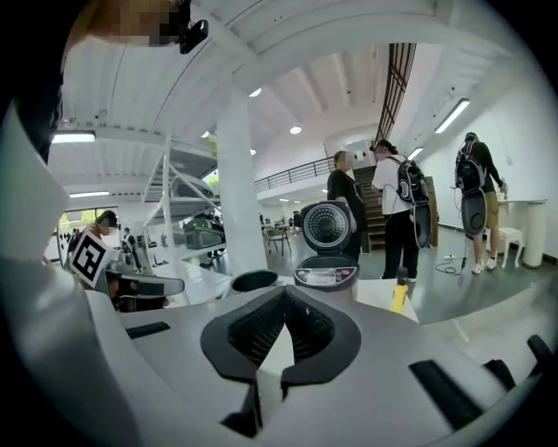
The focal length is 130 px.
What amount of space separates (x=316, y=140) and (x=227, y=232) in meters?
6.28

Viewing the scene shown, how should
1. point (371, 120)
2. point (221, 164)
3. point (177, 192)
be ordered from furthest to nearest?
1. point (371, 120)
2. point (221, 164)
3. point (177, 192)

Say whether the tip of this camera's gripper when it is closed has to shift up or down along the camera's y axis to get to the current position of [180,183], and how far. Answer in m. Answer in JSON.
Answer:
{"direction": "up", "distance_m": 0.364}

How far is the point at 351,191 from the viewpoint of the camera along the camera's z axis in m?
1.26

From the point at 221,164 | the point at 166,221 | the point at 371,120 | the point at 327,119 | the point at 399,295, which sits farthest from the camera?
the point at 327,119

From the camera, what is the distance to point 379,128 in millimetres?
3428

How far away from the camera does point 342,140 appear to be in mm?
5168

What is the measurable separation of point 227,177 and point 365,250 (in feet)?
8.44

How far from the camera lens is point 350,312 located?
62mm

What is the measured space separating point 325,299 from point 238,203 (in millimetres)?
1029

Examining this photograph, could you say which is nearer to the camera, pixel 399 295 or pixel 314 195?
pixel 399 295

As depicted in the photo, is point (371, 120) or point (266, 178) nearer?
point (371, 120)

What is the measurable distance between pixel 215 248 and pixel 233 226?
26.5cm

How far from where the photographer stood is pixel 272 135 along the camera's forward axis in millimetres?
6046

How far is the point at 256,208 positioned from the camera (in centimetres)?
119.0

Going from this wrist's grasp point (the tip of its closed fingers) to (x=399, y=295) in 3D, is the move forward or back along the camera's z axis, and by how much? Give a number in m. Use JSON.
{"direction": "forward", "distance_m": 0.205}

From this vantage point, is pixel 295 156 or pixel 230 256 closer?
pixel 230 256

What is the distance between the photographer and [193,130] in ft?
4.88

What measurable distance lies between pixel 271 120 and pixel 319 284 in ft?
21.30

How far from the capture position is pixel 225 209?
105.4 centimetres

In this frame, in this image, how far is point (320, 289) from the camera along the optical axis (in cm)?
36.4

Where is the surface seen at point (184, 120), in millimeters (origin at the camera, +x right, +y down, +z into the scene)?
(-1453, -1472, 1328)

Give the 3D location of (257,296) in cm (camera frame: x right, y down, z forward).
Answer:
(-2.0, 5.2, 8.5)

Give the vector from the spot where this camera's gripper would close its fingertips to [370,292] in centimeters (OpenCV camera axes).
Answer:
(41.9, 28.7, 41.8)

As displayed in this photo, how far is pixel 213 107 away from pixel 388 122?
4.29 meters

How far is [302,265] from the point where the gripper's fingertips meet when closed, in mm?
522

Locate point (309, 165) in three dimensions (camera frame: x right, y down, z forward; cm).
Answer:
(115.0, -276.5, 605.4)
